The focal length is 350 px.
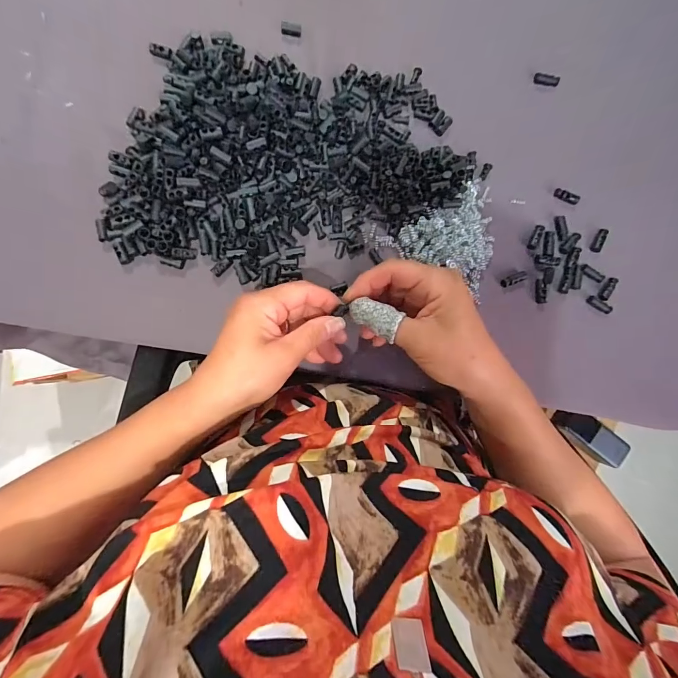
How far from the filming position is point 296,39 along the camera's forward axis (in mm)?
346

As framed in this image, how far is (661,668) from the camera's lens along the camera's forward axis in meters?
0.171

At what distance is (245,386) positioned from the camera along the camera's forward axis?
0.797ft

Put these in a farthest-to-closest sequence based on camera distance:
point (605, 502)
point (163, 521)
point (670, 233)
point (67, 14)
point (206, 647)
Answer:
point (670, 233) > point (67, 14) > point (605, 502) > point (163, 521) > point (206, 647)

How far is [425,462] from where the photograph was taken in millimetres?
265

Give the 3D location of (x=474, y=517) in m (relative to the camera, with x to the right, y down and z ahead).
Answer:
(0.079, 0.104, 0.205)

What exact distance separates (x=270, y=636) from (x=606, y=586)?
0.188 metres

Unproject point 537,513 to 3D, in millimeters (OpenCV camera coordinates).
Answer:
(119, 104, 210)

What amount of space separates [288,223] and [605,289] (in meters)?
0.333

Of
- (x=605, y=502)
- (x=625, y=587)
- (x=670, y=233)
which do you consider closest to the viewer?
(x=625, y=587)

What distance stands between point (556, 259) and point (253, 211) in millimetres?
303

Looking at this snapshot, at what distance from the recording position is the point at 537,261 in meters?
0.358

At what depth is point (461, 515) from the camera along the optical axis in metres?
0.207

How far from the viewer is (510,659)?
0.167 meters

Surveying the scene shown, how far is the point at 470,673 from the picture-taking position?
16.1 cm

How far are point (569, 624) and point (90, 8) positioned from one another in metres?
0.580

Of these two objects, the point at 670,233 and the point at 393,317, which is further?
the point at 670,233

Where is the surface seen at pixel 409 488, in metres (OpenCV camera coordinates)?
(0.043, 0.092, 0.216)

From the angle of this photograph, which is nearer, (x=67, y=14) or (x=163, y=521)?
(x=163, y=521)

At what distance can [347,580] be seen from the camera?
0.183 meters

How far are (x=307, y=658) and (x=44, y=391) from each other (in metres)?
0.925

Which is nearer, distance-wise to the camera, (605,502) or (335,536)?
(335,536)

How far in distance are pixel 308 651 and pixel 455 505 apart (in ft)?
0.354
